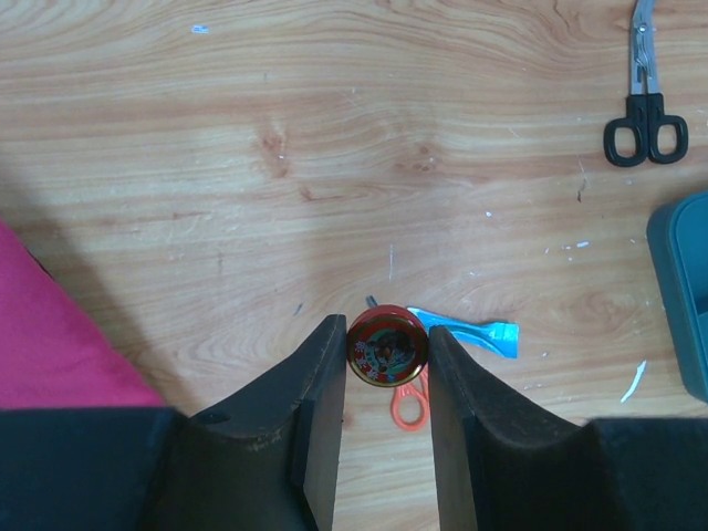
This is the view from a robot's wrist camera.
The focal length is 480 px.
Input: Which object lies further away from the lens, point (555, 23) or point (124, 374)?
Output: Point (555, 23).
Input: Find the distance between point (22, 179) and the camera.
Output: 276 millimetres.
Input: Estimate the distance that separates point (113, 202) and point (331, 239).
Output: 126 millimetres.
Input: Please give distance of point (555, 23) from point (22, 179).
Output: 334 millimetres.
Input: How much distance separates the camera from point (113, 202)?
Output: 282 millimetres.
